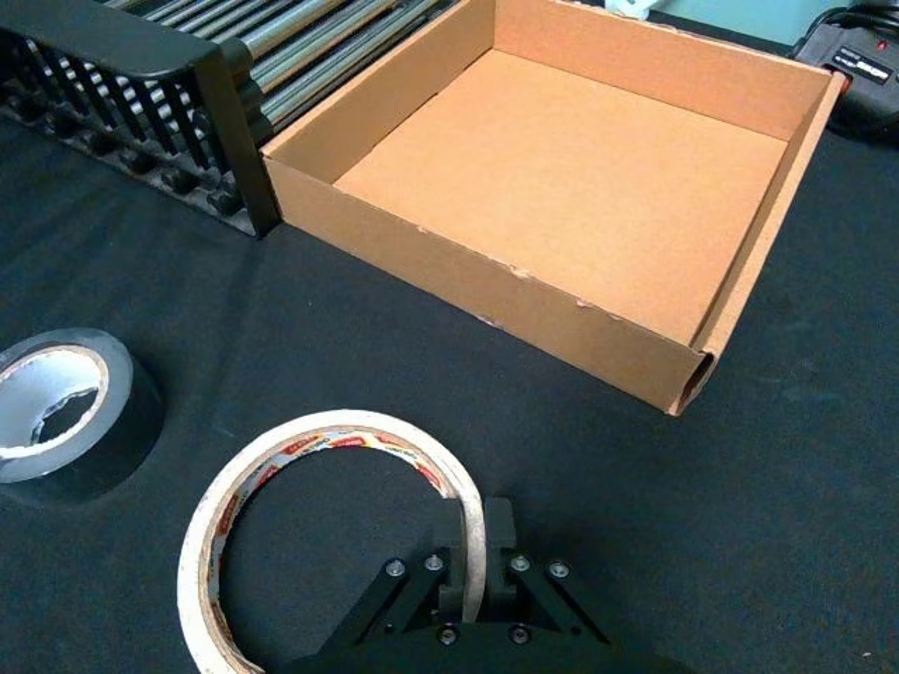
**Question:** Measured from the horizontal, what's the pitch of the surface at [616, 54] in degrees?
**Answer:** 87°

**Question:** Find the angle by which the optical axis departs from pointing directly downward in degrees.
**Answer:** 36°

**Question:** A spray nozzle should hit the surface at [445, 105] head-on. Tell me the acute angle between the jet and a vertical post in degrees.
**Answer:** 1°

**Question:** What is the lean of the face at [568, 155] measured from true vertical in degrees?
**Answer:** 90°

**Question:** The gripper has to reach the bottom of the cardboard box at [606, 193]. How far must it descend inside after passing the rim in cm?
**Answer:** 3.9 cm

